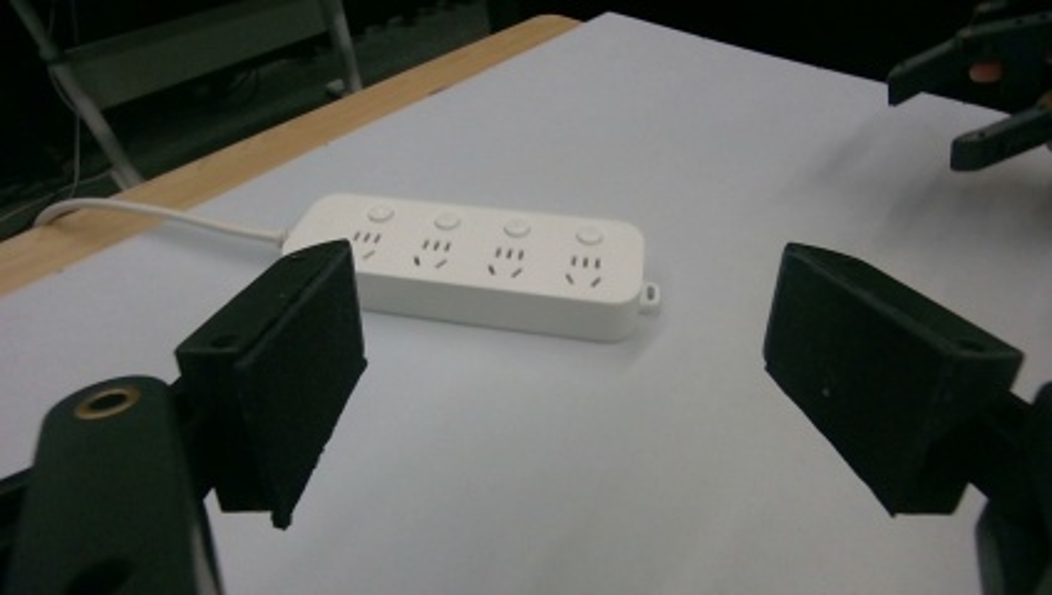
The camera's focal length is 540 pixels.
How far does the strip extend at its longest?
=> 21.7 centimeters
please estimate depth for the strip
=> 29.7 centimeters
